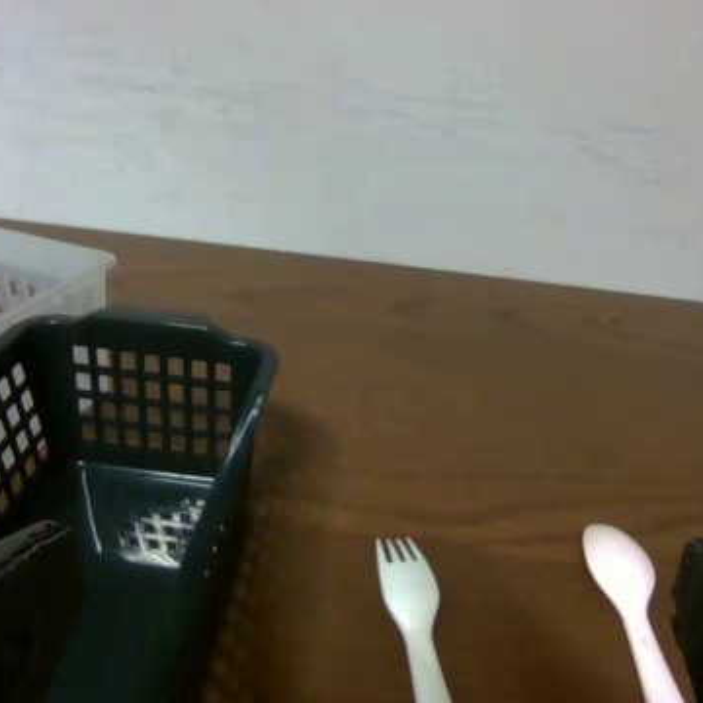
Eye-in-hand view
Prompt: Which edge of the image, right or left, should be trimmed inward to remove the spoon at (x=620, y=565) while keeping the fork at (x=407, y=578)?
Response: right

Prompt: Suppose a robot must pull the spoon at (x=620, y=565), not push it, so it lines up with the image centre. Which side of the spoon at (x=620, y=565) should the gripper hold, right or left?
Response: left

